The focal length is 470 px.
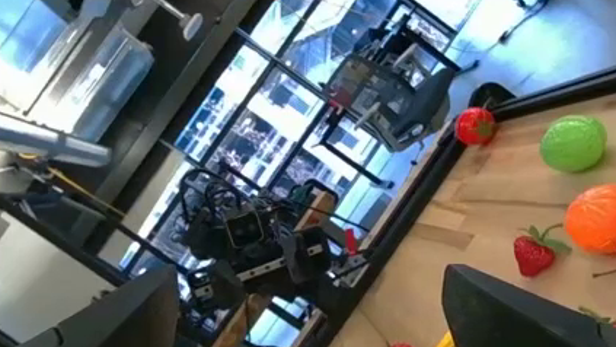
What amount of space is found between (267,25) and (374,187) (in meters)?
1.61

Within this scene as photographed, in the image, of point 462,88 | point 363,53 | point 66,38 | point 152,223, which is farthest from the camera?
point 462,88

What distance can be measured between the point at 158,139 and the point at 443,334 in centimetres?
360.7

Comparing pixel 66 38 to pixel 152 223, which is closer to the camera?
pixel 66 38

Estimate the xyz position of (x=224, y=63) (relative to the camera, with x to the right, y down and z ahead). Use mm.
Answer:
(-680, -890, 3892)

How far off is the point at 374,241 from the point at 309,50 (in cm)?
347.3

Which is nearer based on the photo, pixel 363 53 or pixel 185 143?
pixel 185 143

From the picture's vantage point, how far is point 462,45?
465.9 centimetres

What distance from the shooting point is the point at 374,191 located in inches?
158.93

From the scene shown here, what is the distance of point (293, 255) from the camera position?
589mm

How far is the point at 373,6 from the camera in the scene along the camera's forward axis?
13.803ft

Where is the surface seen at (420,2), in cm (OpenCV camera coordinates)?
(101.2, -155.1, 448.4)

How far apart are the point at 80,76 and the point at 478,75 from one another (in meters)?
3.48

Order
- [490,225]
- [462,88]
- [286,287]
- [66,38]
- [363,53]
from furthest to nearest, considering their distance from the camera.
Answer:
1. [462,88]
2. [363,53]
3. [66,38]
4. [286,287]
5. [490,225]

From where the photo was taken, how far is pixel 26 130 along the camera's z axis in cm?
292.9

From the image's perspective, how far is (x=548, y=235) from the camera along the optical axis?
0.44m

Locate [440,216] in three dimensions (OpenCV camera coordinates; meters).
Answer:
(0.191, 0.063, 0.699)

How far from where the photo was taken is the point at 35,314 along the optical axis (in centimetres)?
311.0

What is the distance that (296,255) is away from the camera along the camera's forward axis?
59.1cm

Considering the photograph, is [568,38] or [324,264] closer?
[324,264]

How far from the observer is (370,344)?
61.8cm

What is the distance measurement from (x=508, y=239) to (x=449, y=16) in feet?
14.45

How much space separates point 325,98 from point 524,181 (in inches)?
137.69
